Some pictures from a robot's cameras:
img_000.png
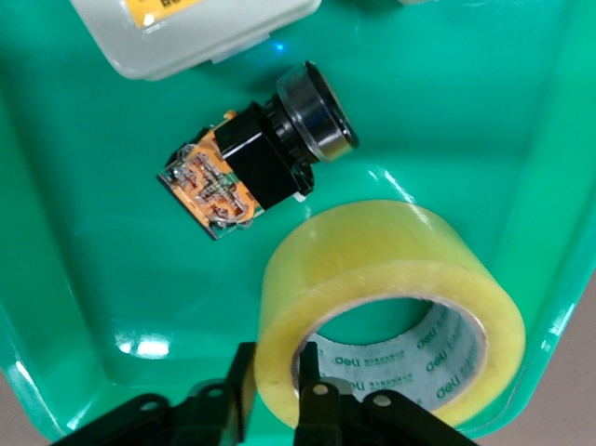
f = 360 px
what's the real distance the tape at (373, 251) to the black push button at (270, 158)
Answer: 48 mm
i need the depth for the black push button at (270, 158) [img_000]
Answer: 124 mm
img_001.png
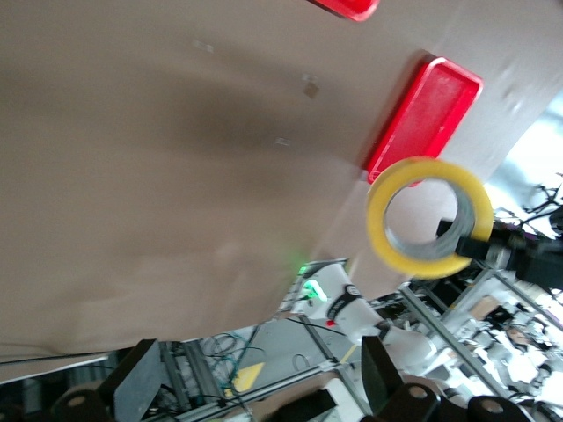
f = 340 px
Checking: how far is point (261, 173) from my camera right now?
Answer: 721 mm
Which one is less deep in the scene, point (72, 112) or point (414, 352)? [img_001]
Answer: point (72, 112)
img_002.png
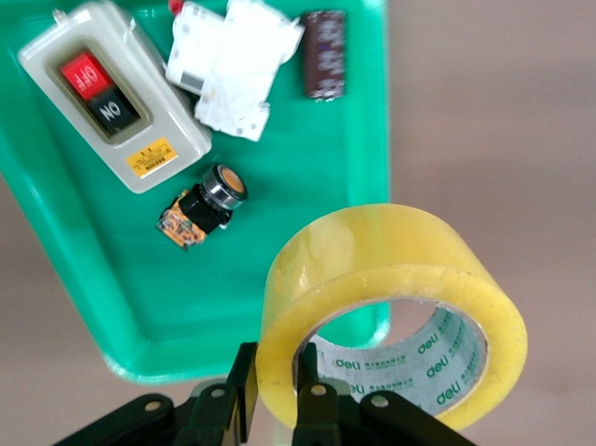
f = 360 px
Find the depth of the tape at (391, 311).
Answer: 366 mm
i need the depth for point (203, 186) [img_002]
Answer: 264 mm
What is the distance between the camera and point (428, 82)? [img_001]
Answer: 815 mm
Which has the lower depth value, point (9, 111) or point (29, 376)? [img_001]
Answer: point (9, 111)
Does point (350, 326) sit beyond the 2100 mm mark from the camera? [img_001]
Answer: nope
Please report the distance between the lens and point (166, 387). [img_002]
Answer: 397 mm
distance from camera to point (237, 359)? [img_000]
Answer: 145 mm
